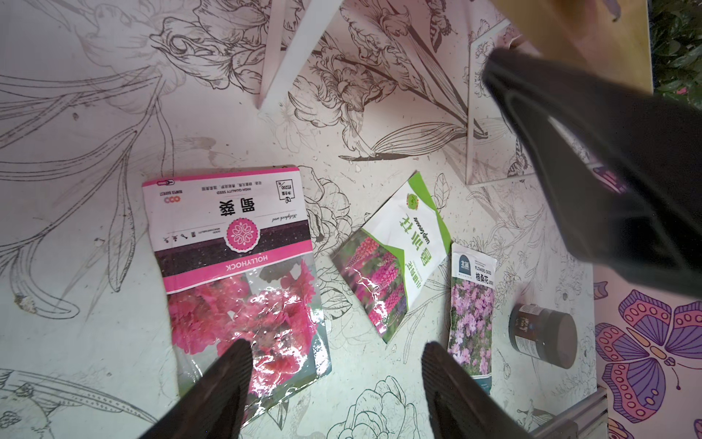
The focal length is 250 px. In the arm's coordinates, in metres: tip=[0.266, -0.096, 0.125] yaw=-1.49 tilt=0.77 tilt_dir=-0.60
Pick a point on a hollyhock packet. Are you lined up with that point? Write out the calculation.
Hollyhock packet: at (227, 223)
Where the gripper would land if lowered vertically: (263, 298)
Gap right in the picture ≈ -0.028 m
Gap up in the picture ≈ 0.053 m
Picture right, in the arm's axes = (cos(yaw), sin(yaw)) = (cos(-1.49), sin(-1.49)) = (0.081, -0.997)
Picture up, in the arm's axes = (-sin(yaw), cos(yaw)) = (0.997, 0.081)
Move = gap right × picture right + gap up × picture up = -0.028 × (0.081, -0.997) + 0.053 × (0.997, 0.081) = (0.051, 0.032) m
Goal = tip + move = (0.266, -0.096) + (0.051, 0.032) = (0.317, -0.064) m
Distance to move = √(0.051² + 0.032²) = 0.060 m
Lined up (within 0.02 m)? 0.060 ≥ 0.02, so no
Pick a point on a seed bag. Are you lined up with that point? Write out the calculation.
Seed bag: at (388, 258)
Where the gripper would land if lowered vertically: (263, 298)
Gap right in the picture ≈ 0.128 m
Gap up in the picture ≈ 0.025 m
Picture right, in the arm's axes = (cos(yaw), sin(yaw)) = (cos(-1.49), sin(-1.49)) = (0.081, -0.997)
Picture up, in the arm's axes = (-sin(yaw), cos(yaw)) = (0.997, 0.081)
Move = gap right × picture right + gap up × picture up = 0.128 × (0.081, -0.997) + 0.025 × (0.997, 0.081) = (0.035, -0.126) m
Goal = tip + move = (0.266, -0.096) + (0.035, -0.126) = (0.301, -0.222) m
Distance to move = √(0.035² + (-0.126)²) = 0.131 m
Lined up (within 0.02 m)? 0.131 ≥ 0.02, so no
